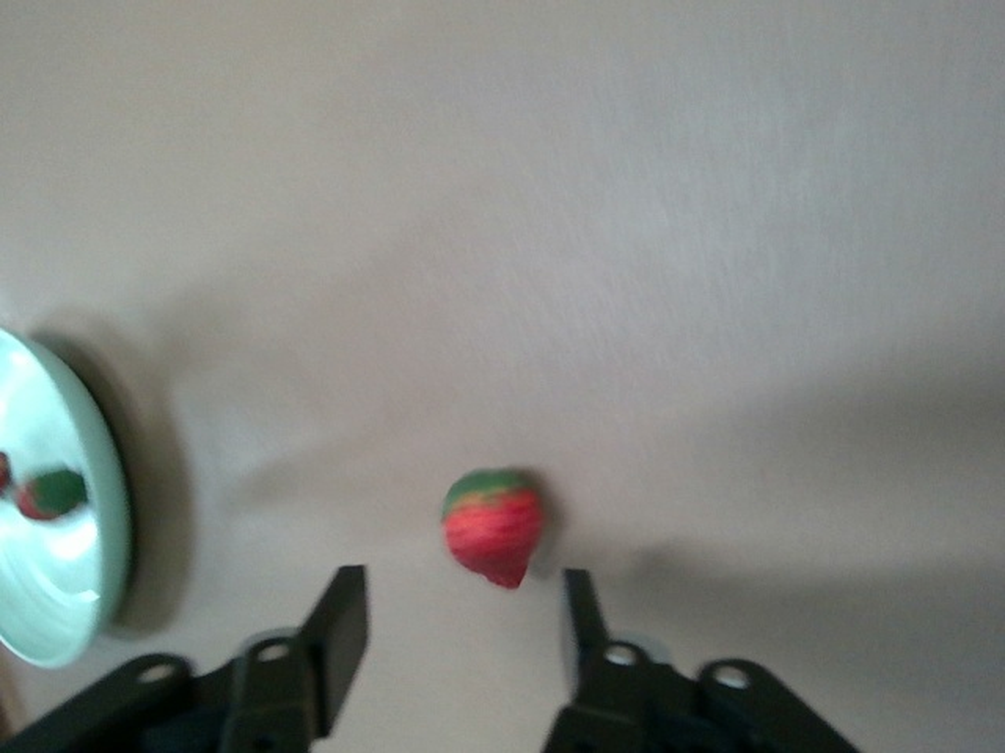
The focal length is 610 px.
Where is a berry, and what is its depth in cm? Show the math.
Position in the image: (495, 527)
Endpoints: (468, 570), (516, 470)
Size in pixels = sqrt((516 - 468)^2 + (570 - 470)^2) = 111 px
Actual size ≈ 3.6 cm
Distance from the camera = focal length * actual size / size in pixels = 610 * 3.6 / 111 = 19.8 cm
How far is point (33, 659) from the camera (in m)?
0.36
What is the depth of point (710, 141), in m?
0.17
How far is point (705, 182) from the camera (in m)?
0.17
